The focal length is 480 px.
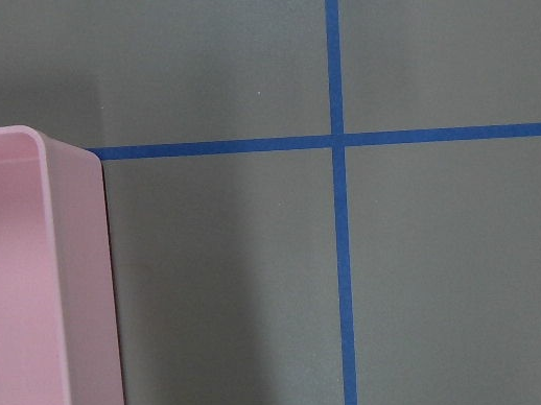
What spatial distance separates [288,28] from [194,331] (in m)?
0.253

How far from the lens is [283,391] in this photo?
0.393 metres

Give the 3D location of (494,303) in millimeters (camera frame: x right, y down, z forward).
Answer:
(177, 80, 378)

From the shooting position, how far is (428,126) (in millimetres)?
373

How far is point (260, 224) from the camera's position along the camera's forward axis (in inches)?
15.21

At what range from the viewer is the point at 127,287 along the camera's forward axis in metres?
0.396

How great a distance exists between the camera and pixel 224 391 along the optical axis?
15.60 inches

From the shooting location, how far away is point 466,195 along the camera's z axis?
0.374 metres

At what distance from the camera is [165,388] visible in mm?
399

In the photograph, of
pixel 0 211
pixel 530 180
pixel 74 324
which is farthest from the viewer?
pixel 0 211

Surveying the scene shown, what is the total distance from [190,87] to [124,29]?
70 mm

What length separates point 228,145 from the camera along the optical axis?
1.261 ft

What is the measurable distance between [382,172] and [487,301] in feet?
0.428

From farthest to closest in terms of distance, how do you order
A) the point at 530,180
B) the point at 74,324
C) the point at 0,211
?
the point at 0,211 > the point at 530,180 > the point at 74,324

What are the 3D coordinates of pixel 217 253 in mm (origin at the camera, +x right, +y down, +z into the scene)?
(-42, 40, 390)

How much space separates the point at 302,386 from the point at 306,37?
0.278 metres

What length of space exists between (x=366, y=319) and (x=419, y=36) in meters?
0.228

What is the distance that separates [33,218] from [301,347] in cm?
23.7

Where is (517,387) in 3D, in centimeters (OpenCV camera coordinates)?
(19.5, 14.7, 38.1)

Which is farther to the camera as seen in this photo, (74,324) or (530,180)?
(530,180)

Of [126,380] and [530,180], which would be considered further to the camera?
[126,380]

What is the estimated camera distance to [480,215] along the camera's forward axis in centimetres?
37.5

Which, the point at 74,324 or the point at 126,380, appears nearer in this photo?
the point at 74,324
